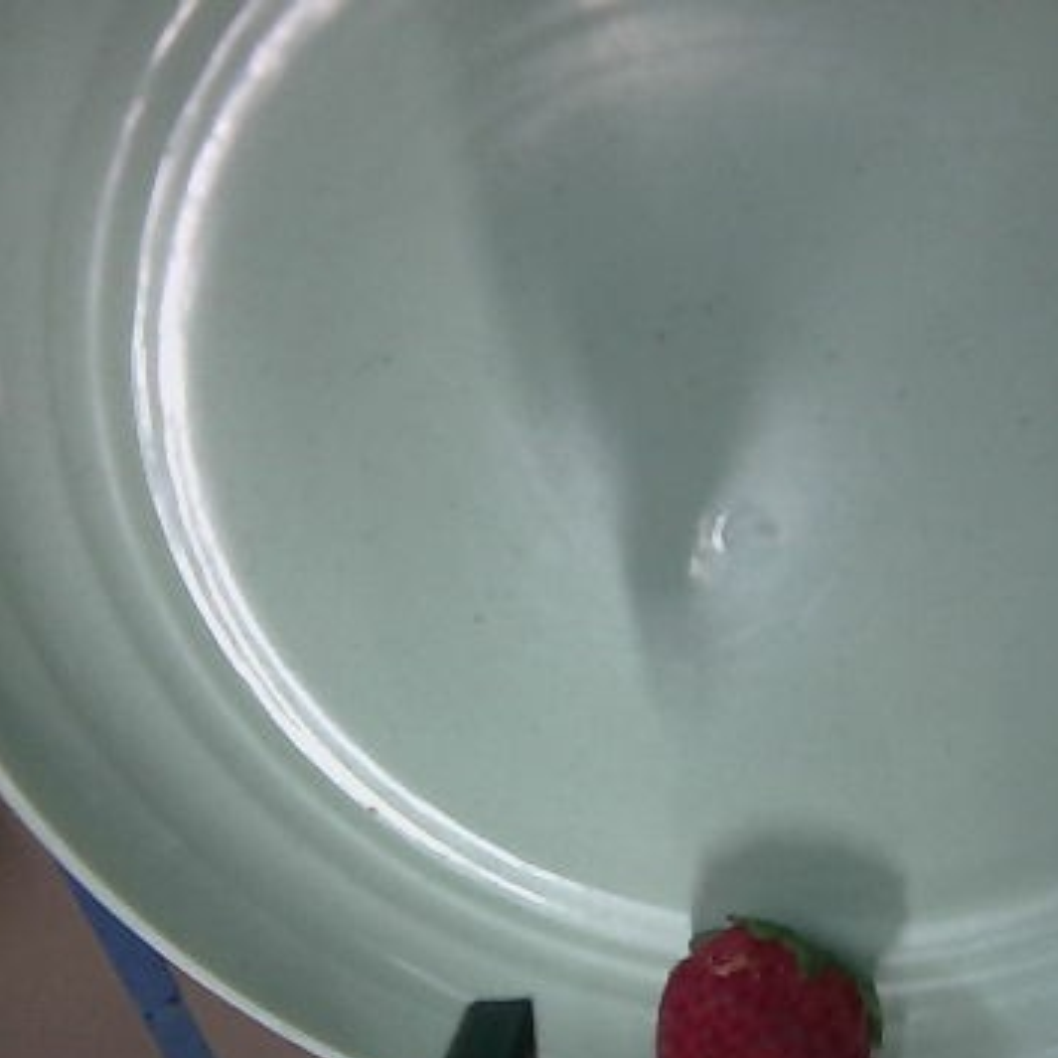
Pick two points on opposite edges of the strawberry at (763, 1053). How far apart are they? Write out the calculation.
Actual size ≈ 3.0 cm
Edge pixels: (657, 1053), (874, 1053)
Apparent size = 874 - 657 = 217 px
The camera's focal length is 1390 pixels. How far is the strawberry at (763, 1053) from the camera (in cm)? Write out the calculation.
Distance = focal length × actual size / apparent size = 1390 × 3.0 / 217 = 19.2 cm
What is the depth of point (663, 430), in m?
0.16
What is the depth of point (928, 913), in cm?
19.5
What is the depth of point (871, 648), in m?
0.17
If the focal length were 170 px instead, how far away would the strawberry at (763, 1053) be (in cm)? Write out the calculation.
Distance = focal length × actual size / apparent size = 170 × 3.0 / 217 = 2.4 cm
